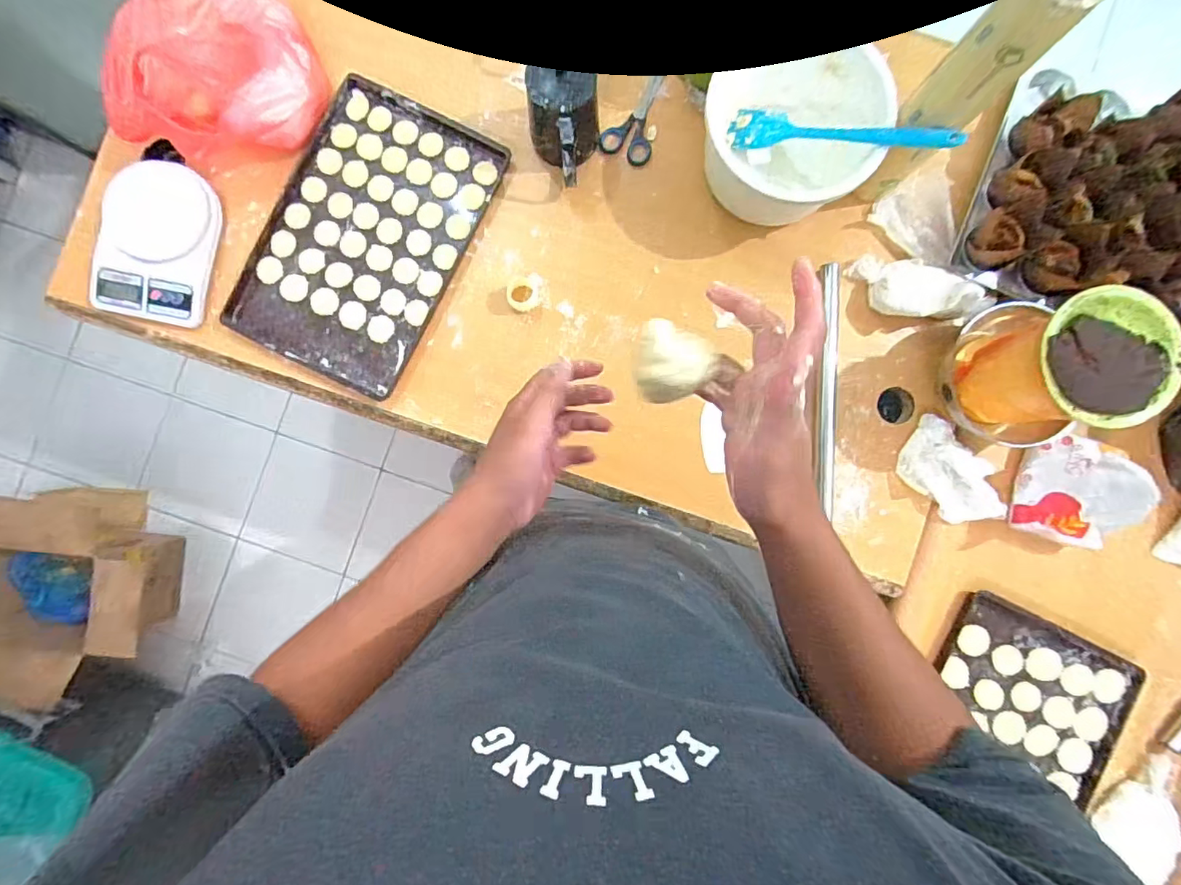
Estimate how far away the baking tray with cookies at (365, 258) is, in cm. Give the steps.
Edge pixels: (432, 109), (299, 364)
Physical span across the line of sight ~ 38.1 cm
Apparent span = sqrt((432 - 299)**2 + (364 - 109)**2) = 288 px
Focal length ~ 530 px
Depth = focal length * physical span / apparent span = 530 * 38.1 / 288 = 70.1 cm
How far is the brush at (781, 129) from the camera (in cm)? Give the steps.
Edge pixels: (728, 134), (966, 134)
Physical span across the line of sight ~ 28.5 cm
Apparent span = 966 - 728 = 238 px
Depth = focal length * physical span / apparent span = 530 * 28.5 / 238 = 63.5 cm
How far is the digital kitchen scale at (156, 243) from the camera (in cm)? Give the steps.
Edge pixels: (174, 162), (140, 318)
Physical span across the line of sight ~ 20.6 cm
Apparent span = sqrt((174 - 140)**2 + (318 - 162)**2) = 160 px
Depth = focal length * physical span / apparent span = 530 * 20.6 / 160 = 68.2 cm
